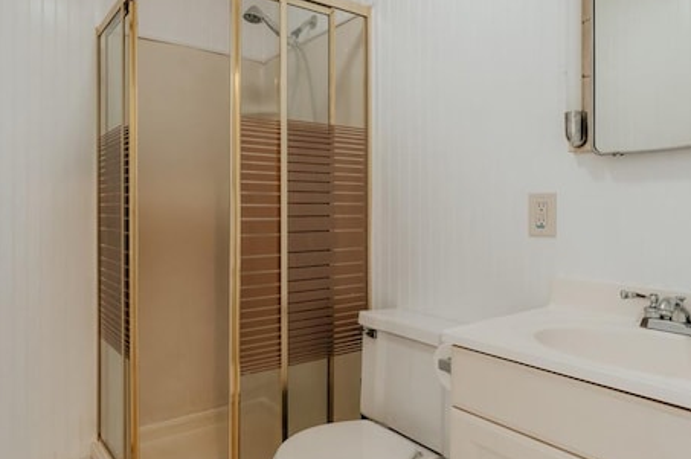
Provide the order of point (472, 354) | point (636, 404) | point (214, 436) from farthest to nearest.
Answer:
point (214, 436) → point (472, 354) → point (636, 404)

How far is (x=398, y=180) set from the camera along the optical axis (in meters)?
2.09

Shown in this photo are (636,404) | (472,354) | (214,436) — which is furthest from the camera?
(214,436)

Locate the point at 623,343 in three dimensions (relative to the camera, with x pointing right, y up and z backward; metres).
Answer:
(0.68, -0.28, -1.36)

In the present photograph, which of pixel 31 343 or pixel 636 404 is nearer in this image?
pixel 636 404

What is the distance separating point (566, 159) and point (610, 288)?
1.26 feet

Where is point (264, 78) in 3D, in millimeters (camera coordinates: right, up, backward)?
(-307, 568, -1912)

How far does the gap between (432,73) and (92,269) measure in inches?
68.3

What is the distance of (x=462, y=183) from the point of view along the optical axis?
1.85 m

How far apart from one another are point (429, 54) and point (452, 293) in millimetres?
887

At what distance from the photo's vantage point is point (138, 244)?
2030 mm

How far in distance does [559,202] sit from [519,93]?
1.21ft

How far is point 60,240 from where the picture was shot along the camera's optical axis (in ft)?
7.34

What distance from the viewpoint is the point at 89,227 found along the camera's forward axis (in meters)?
2.32

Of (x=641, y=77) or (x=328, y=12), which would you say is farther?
(x=328, y=12)

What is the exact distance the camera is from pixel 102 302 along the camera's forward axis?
90.1 inches

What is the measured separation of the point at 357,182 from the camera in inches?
85.8

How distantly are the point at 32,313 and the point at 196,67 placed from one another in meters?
1.31

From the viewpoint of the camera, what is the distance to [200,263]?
2.40 m

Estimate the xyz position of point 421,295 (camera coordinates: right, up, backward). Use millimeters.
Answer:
(284, -248, -2011)

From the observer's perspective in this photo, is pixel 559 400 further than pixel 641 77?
No

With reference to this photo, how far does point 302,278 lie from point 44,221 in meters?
1.20

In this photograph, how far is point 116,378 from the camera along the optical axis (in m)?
2.14
